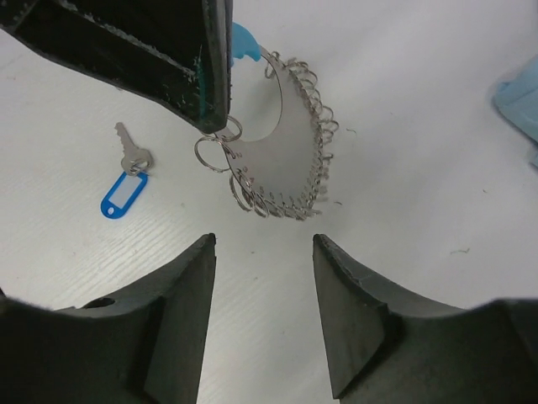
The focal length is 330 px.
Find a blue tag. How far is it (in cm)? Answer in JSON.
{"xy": [123, 193], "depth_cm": 27.1}
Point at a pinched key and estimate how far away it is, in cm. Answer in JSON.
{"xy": [137, 160], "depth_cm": 27.6}
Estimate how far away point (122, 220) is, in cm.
26.7
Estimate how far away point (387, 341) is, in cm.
5.9
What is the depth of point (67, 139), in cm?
28.1
